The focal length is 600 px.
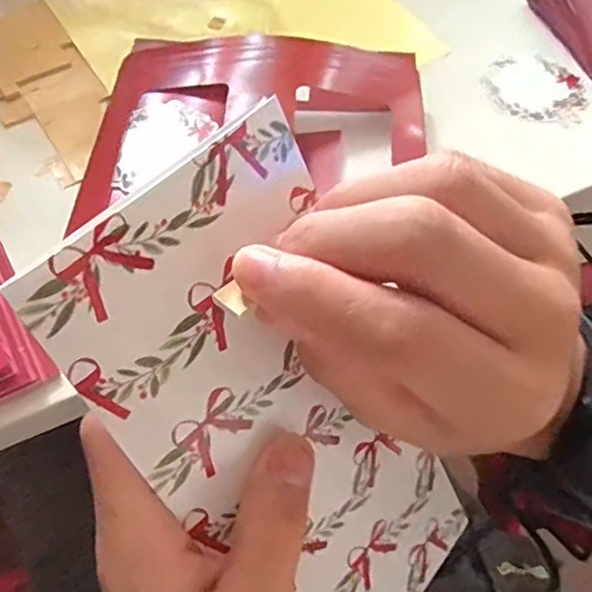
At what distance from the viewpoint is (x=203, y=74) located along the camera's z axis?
1.233 feet

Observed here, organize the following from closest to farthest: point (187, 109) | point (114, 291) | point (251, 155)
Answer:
point (114, 291), point (251, 155), point (187, 109)

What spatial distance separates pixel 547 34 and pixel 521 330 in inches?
15.74

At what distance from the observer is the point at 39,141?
367 mm

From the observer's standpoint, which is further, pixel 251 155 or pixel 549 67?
pixel 549 67

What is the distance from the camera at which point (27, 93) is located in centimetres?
38.6

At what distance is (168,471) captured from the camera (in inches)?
5.81

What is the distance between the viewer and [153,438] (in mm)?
143

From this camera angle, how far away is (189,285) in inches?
5.64

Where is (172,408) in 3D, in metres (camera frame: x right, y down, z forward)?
(-0.031, 0.028, 0.145)

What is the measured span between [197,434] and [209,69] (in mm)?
289

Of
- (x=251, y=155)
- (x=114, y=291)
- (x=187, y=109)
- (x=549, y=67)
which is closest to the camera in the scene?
(x=114, y=291)

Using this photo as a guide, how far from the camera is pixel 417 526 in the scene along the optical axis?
21.4cm

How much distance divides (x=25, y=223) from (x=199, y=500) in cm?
24.0

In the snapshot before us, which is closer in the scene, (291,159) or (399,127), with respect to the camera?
(291,159)

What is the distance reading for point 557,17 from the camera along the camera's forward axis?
45.2cm

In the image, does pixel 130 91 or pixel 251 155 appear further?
pixel 130 91

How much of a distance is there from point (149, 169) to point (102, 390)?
22.7 centimetres

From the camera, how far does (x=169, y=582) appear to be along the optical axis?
0.142 m

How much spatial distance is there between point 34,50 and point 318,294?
37.4cm

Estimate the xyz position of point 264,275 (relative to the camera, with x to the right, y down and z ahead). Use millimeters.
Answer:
(-7, -4, 132)

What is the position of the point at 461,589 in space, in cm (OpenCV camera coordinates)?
(9.8, 17.7, 36.2)

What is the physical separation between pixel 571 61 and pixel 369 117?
0.550 feet
